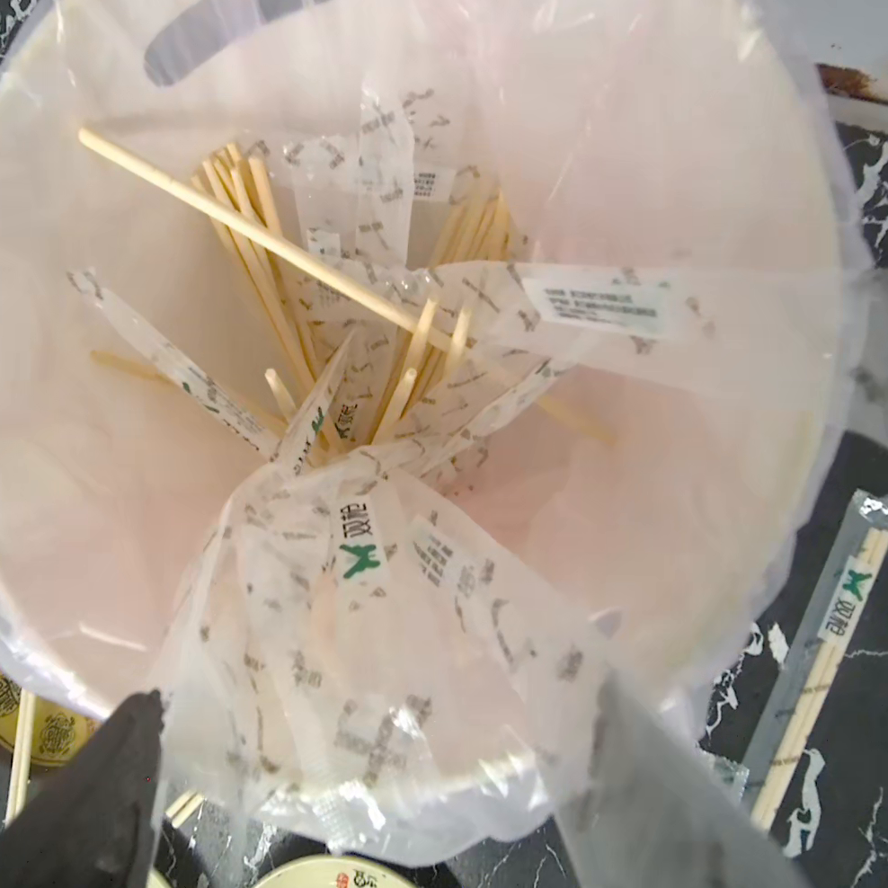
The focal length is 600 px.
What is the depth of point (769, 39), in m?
0.123
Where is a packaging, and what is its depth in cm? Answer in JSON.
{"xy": [443, 20], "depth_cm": 16.5}
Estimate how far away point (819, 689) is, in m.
0.316
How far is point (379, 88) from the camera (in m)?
0.184
